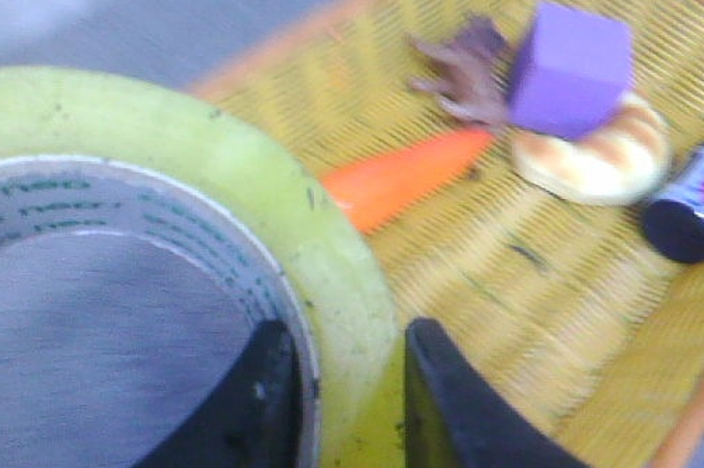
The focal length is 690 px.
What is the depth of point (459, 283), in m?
0.40
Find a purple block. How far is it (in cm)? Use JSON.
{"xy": [571, 77], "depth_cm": 43.9}
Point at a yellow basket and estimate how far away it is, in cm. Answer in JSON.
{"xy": [617, 346], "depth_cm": 39.5}
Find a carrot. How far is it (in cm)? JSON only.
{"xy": [375, 189], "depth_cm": 37.3}
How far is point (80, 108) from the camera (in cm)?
11.8
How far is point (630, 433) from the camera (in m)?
0.33
